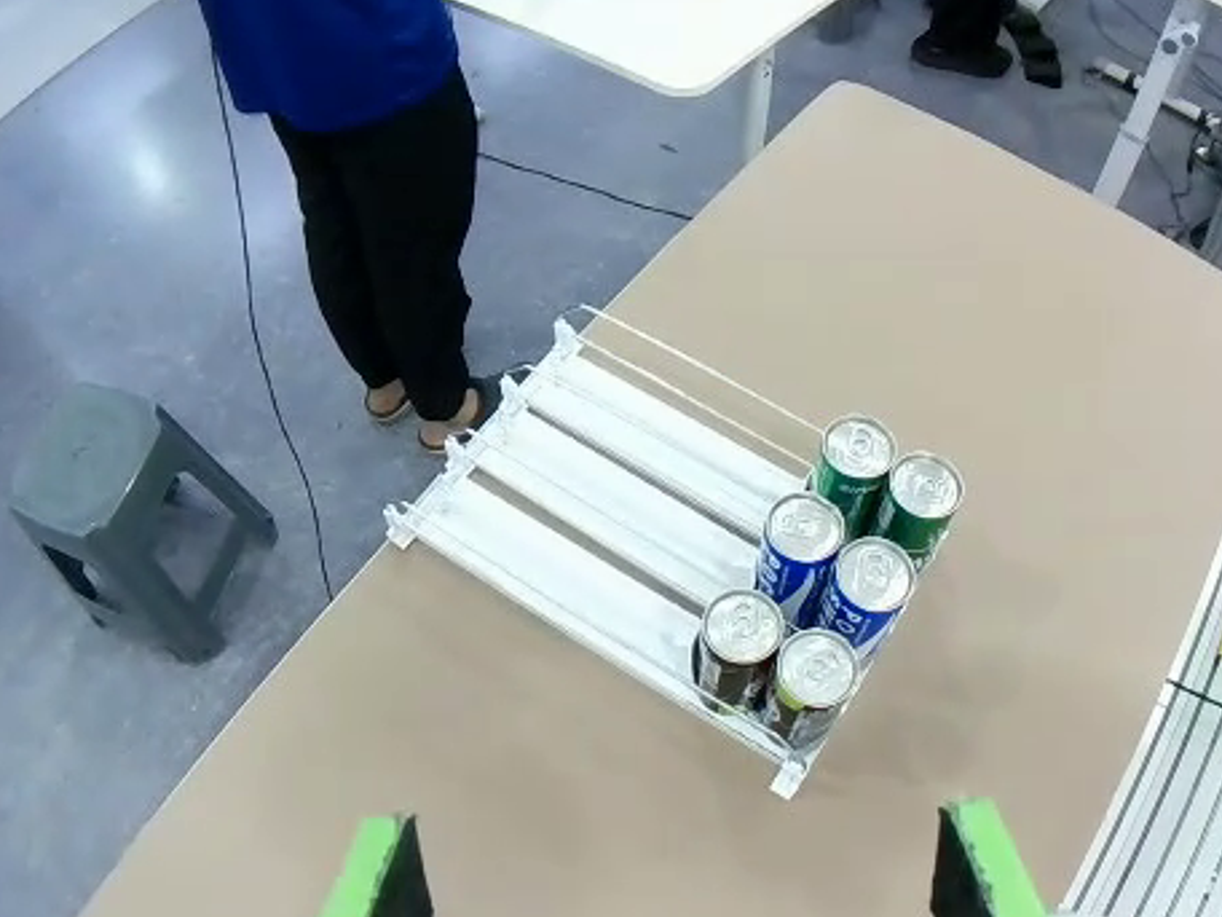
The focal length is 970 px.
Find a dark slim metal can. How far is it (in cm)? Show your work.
Pixel: (740, 636)
Endpoints: (700, 632), (773, 658)
Size in pixels = √((773 − 700)² + (658 − 632)²) = 77 px
True size ≈ 4.9 cm
Depth = focal length × true size / size in pixels = 970 × 4.9 / 77 = 61.7 cm
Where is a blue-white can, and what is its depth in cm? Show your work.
Pixel: (872, 583)
Endpoints: (838, 631), (893, 546)
Size in pixels = √((893 − 838)² + (631 − 546)²) = 101 px
True size ≈ 6.7 cm
Depth = focal length × true size / size in pixels = 970 × 6.7 / 101 = 64.3 cm
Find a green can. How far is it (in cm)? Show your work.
Pixel: (858, 451)
Endpoints: (814, 466), (884, 485)
Size in pixels = √((884 − 814)² + (485 − 466)²) = 73 px
True size ≈ 5.0 cm
Depth = focal length × true size / size in pixels = 970 × 5.0 / 73 = 66.4 cm
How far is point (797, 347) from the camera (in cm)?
86.3
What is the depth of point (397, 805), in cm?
66.5
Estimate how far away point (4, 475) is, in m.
1.79
